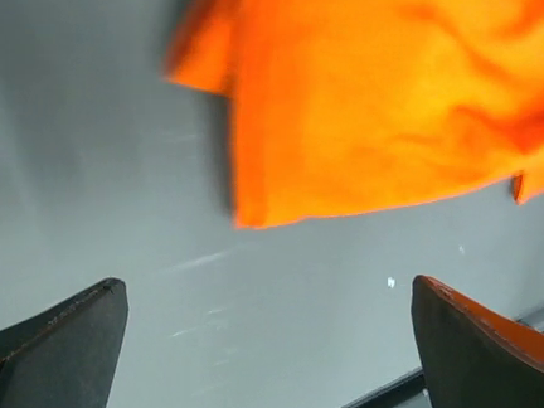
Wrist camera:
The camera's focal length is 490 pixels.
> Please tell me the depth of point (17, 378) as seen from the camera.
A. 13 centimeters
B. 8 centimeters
B
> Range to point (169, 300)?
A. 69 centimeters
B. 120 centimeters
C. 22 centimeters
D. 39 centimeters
C
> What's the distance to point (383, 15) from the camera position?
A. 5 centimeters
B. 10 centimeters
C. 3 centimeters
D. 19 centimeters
D
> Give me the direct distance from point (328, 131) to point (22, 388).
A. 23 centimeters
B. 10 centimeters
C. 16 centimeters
C
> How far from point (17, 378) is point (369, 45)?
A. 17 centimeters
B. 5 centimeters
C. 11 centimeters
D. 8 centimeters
A
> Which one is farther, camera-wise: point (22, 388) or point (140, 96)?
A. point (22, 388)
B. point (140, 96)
B
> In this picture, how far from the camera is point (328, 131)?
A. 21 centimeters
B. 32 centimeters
A
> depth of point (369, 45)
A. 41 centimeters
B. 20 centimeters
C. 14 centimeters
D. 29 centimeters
B
